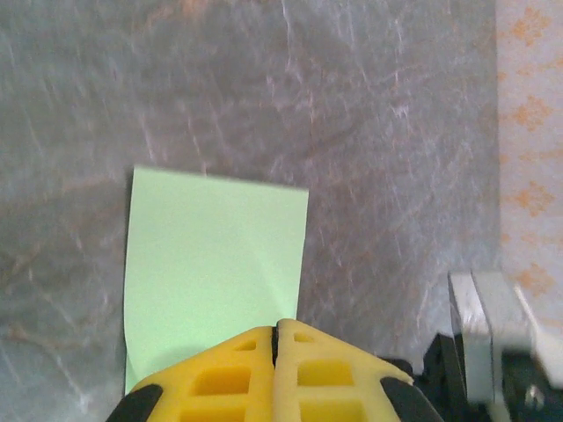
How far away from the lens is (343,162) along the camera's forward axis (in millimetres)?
235

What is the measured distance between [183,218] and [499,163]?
57.1cm

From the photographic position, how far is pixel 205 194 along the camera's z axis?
15.6 centimetres

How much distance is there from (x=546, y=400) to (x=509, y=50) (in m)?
0.638

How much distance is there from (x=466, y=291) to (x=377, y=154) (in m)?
0.148

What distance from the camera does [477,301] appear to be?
136 mm

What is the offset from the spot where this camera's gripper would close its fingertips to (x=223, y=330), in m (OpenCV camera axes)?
(-0.026, 0.021, 0.069)

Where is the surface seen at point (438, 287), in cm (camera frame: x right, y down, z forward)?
(17.0, 8.0, 36.2)

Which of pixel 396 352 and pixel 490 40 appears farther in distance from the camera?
pixel 490 40

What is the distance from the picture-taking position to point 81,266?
0.394 ft

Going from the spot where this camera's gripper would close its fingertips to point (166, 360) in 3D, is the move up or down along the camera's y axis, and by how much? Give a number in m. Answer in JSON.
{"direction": "down", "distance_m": 0.027}

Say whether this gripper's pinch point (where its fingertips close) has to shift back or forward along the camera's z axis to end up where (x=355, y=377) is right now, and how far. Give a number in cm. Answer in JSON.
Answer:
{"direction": "back", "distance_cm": 3.0}

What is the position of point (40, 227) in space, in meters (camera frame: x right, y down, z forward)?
(-0.077, 0.005, 0.111)

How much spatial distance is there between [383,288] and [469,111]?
296 mm

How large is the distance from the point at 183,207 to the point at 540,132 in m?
0.635

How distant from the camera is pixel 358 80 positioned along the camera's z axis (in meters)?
0.248

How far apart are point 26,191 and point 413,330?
1.037 ft

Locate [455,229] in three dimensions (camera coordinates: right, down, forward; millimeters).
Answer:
(206, 21, 398)

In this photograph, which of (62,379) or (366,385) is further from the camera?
(62,379)

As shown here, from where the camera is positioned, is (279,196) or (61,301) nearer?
(61,301)

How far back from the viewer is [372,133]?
0.262 metres

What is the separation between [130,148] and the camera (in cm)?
13.2

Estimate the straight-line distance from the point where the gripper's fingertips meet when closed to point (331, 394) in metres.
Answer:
0.036

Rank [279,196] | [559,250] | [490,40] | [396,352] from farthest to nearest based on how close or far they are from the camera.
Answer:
[559,250] → [490,40] → [396,352] → [279,196]

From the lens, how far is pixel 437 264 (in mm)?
360

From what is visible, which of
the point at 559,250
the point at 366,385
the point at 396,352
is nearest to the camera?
the point at 366,385

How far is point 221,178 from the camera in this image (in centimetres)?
16.2
